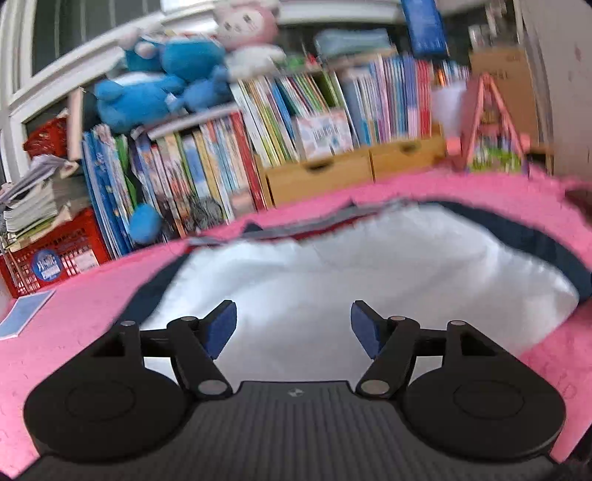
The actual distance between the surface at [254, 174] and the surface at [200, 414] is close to 53.7 centimetres.
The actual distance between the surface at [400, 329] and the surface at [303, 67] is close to 65.5 centimetres.
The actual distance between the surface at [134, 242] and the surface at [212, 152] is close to 24.7 centimetres.
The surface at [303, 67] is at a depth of 57.1 centimetres.
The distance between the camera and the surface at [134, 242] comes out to 49.1 centimetres.
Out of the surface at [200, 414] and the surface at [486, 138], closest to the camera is the surface at [200, 414].
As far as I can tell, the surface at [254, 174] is 55.3 centimetres from the camera.
